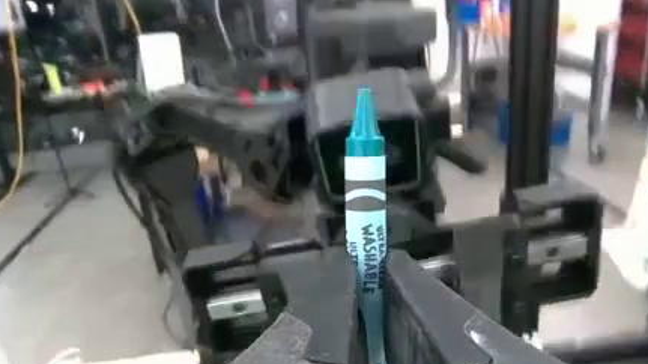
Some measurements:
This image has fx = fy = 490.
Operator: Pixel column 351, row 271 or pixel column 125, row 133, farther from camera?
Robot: pixel column 125, row 133
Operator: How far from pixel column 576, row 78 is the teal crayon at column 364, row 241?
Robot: 391.8 cm
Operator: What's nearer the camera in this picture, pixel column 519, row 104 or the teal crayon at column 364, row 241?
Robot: the teal crayon at column 364, row 241
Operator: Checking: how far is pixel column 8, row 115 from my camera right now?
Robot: 310.9 cm
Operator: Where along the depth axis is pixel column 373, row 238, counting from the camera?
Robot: 9.9 cm
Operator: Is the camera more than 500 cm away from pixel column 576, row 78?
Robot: no
